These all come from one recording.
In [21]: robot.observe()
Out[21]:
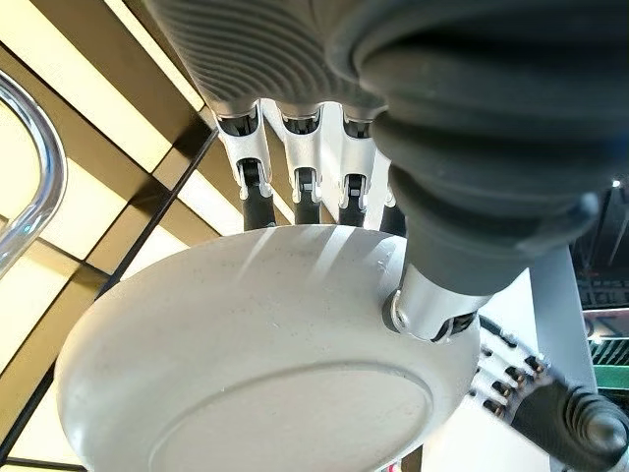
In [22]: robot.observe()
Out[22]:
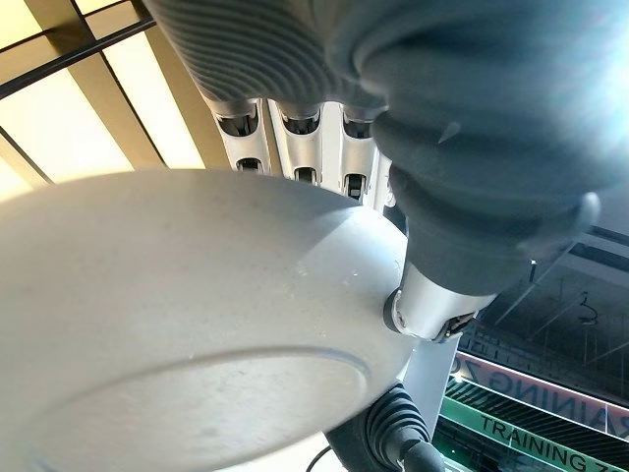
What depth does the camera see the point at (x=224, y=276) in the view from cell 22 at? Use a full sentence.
In camera coordinates, the point at (x=224, y=276) in the view from cell 22 has a depth of 0.086 metres.

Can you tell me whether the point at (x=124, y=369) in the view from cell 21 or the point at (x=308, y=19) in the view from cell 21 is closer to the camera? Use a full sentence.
In the comparison between the point at (x=124, y=369) in the view from cell 21 and the point at (x=308, y=19) in the view from cell 21, the closer to the camera is the point at (x=308, y=19) in the view from cell 21.

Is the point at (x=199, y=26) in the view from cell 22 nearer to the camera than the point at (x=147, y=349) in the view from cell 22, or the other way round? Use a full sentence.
The point at (x=147, y=349) in the view from cell 22 and the point at (x=199, y=26) in the view from cell 22 differ in depth, and the closer of them is the point at (x=199, y=26) in the view from cell 22.

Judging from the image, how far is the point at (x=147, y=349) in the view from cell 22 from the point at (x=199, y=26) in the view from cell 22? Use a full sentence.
Going straight from the point at (x=147, y=349) in the view from cell 22 to the point at (x=199, y=26) in the view from cell 22 covers 0.081 metres.

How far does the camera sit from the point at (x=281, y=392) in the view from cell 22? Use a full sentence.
The point at (x=281, y=392) in the view from cell 22 has a depth from the camera of 0.122 metres.

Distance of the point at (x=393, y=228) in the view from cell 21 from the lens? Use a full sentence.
The depth of the point at (x=393, y=228) in the view from cell 21 is 0.145 metres.

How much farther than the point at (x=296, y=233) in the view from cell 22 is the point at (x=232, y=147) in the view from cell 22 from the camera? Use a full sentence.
Seen from the camera, the point at (x=232, y=147) in the view from cell 22 lies further off than the point at (x=296, y=233) in the view from cell 22 by about 0.041 metres.

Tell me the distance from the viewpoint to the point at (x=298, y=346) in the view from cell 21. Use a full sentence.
Relative to the camera, the point at (x=298, y=346) in the view from cell 21 sits at a depth of 0.112 metres.

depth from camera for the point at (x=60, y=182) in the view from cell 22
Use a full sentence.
The point at (x=60, y=182) in the view from cell 22 lies at roughly 0.076 metres from the camera.

